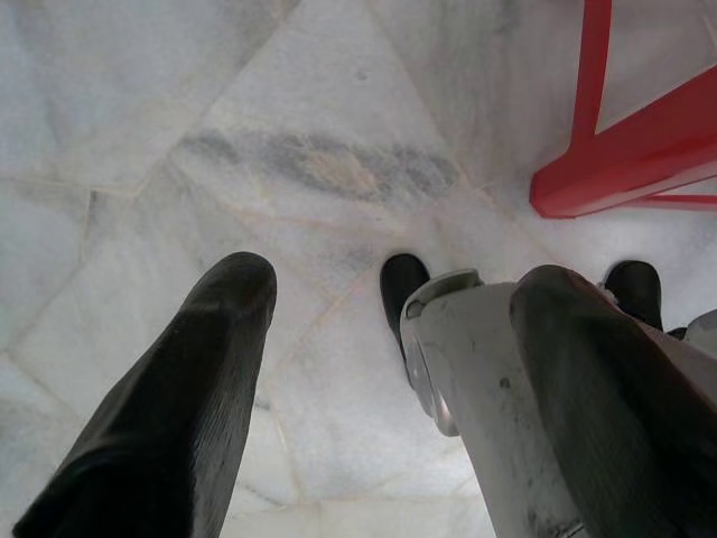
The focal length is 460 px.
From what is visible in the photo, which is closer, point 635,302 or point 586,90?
point 586,90

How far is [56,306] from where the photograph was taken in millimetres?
670

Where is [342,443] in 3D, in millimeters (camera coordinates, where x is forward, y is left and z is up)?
(657, 21, -246)

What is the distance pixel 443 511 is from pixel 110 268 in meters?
0.59

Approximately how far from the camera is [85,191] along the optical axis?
2.133 feet

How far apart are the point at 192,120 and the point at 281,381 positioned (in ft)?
1.26

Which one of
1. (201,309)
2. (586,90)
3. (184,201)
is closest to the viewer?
(201,309)

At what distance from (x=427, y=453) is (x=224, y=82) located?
1.932 ft

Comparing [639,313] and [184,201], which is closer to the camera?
[639,313]

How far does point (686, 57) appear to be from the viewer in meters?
0.58

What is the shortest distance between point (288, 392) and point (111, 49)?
53.7 cm

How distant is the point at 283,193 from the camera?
0.63 metres

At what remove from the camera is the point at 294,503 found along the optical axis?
2.185 ft

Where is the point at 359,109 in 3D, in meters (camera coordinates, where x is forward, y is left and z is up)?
(0.615, -0.003, 0.219)

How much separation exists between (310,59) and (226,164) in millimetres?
181

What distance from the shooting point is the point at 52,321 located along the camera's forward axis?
67.2 centimetres

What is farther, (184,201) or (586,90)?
(184,201)

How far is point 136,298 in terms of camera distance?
66.0cm

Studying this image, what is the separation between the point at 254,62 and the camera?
61.7 cm

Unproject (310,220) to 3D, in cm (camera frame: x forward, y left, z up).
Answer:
(63.2, 6.4, 7.1)

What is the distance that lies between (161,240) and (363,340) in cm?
31.8

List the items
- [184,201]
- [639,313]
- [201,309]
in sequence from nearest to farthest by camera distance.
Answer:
[201,309] → [639,313] → [184,201]

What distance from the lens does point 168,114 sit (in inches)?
24.85
